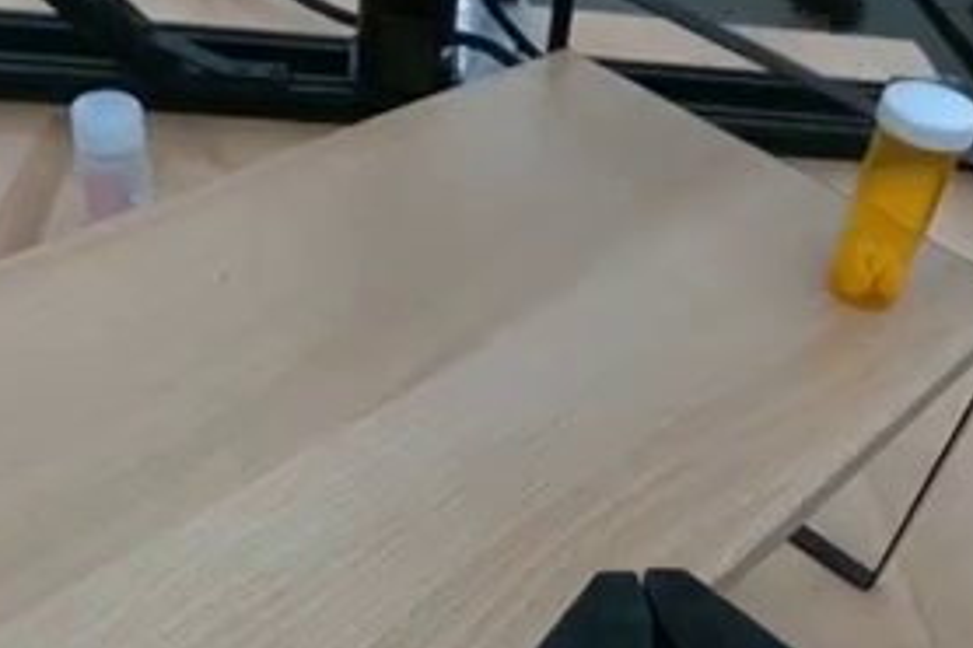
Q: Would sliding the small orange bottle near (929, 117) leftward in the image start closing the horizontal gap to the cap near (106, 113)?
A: yes
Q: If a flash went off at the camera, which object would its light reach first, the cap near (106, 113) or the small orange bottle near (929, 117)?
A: the small orange bottle
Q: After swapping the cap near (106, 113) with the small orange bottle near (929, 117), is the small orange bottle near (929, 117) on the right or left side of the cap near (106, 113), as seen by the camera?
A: left
